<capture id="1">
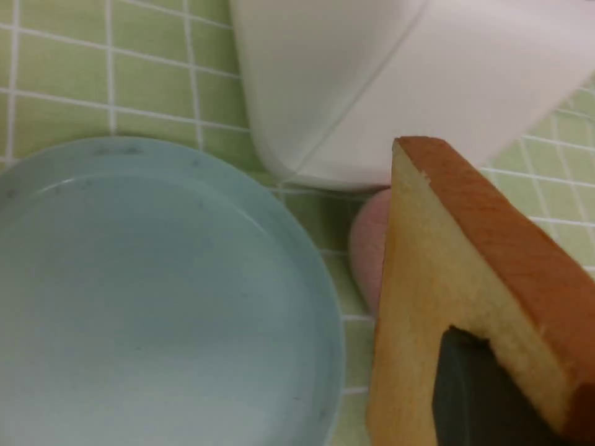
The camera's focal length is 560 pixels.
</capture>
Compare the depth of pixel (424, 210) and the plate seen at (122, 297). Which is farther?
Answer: the plate seen at (122, 297)
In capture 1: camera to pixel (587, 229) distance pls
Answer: 530 mm
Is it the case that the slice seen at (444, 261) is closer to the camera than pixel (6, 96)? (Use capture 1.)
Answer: yes
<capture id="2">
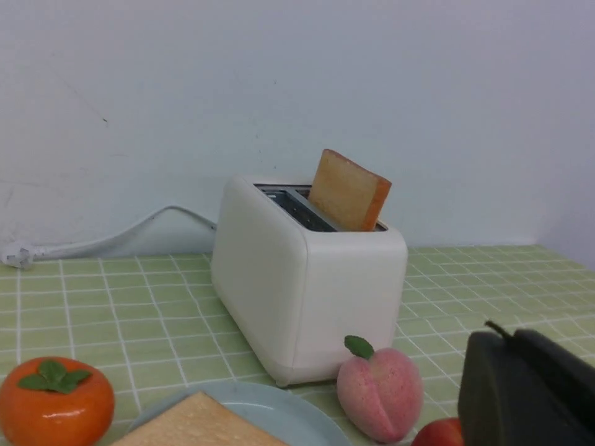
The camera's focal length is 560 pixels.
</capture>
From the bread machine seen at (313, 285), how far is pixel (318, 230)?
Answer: 89 mm
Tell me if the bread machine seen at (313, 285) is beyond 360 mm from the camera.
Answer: yes
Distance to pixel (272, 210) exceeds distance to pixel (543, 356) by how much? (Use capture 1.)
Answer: 245 mm
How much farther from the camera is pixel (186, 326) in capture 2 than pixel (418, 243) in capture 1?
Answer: 506 mm
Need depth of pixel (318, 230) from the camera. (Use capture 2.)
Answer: 572 mm
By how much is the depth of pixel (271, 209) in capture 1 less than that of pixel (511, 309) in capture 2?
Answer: 555 mm
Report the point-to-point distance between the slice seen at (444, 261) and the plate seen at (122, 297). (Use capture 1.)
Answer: 190 mm
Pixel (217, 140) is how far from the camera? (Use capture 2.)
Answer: 780 mm
